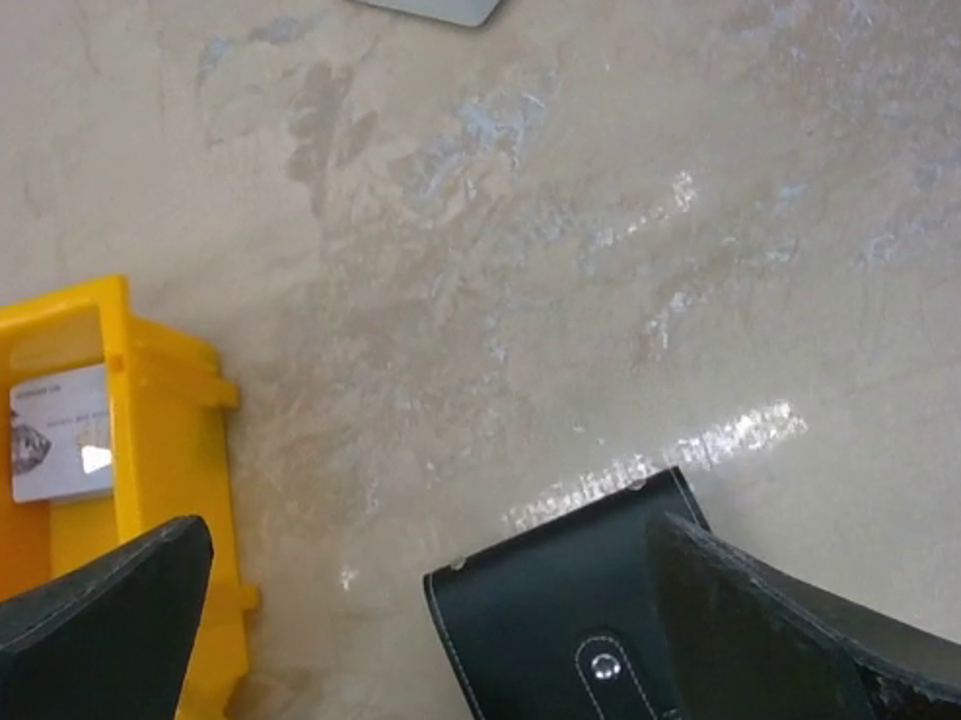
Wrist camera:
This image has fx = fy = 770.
[request] The card near (57, 432) right of jaws?
A. No
B. Yes
[reply] A.
[request] Which horizontal side of the robot's hand does the yellow bin near (183, 460) occupy in the photo?
A. left
B. right
[reply] A.
[request] Does a forward move of 10 cm leave the gripper's fingertips short of the card near (57, 432)?
A. No
B. Yes
[reply] B.
